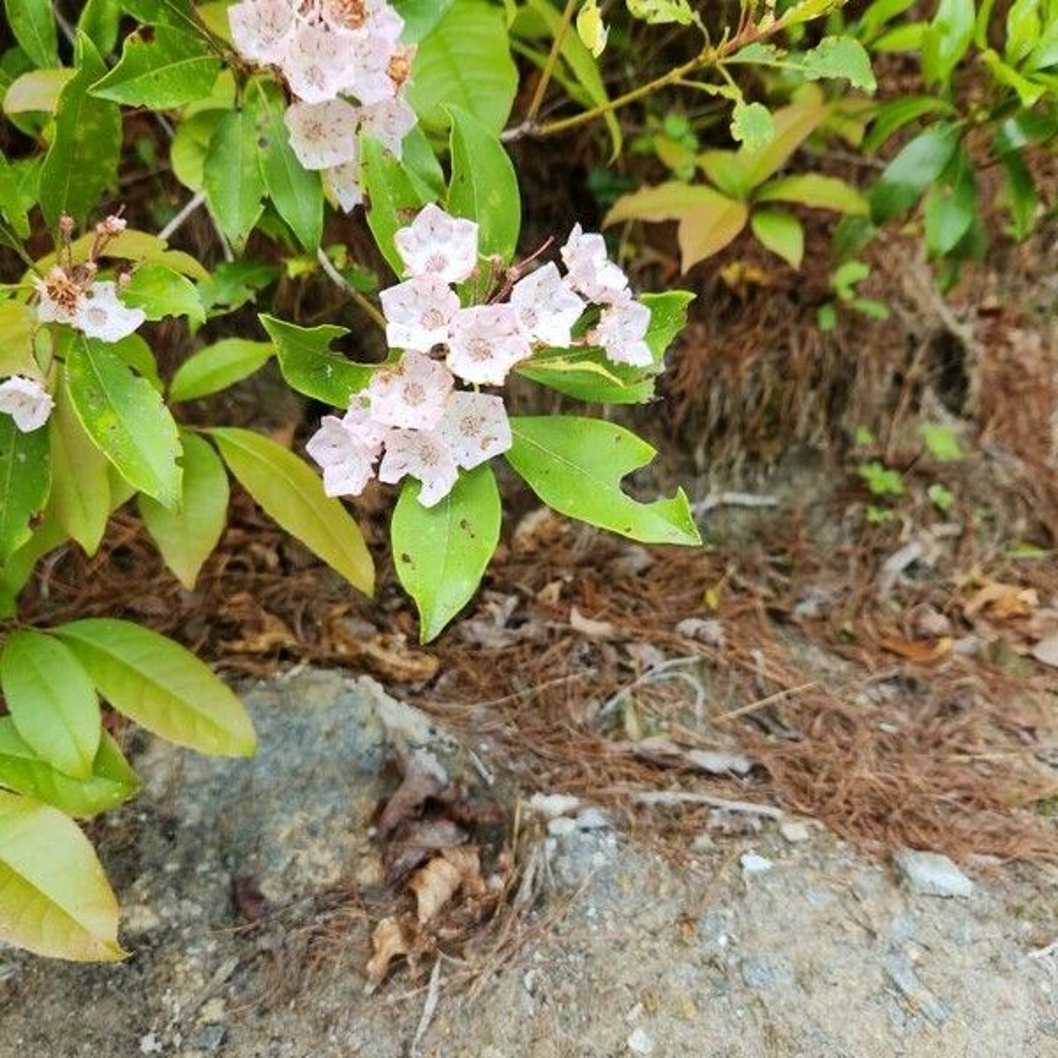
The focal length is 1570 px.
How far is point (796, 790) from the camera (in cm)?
56.1
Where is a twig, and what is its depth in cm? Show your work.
Location: (697, 799)
Edges: (605, 790), (785, 813)
Apparent size = sqrt((785 - 605)**2 + (813 - 790)**2) = 181 px
True size ~ 6.3 cm
Distance = focal length * true size / apparent size = 1570 * 6.3 / 181 = 54.6 cm
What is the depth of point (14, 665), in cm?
48.5
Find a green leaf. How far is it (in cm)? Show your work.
Location: (161, 686)
Edges: (62, 625), (254, 748)
Apparent size = sqrt((254 - 62)**2 + (748 - 625)**2) = 228 px
True size ~ 7.3 cm
Distance = focal length * true size / apparent size = 1570 * 7.3 / 228 = 50.3 cm
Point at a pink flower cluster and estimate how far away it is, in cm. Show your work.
Location: (468, 353)
Edges: (323, 476), (602, 240)
Apparent size = sqrt((602 - 323)**2 + (476 - 240)**2) = 365 px
True size ~ 9.9 cm
Distance = focal length * true size / apparent size = 1570 * 9.9 / 365 = 42.6 cm
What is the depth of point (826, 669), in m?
0.642
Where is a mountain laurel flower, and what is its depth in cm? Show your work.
Location: (87, 307)
Edges: (37, 288), (140, 327)
Apparent size = sqrt((140 - 37)**2 + (327 - 288)**2) = 110 px
True size ~ 3.1 cm
Distance = focal length * true size / apparent size = 1570 * 3.1 / 110 = 44.2 cm
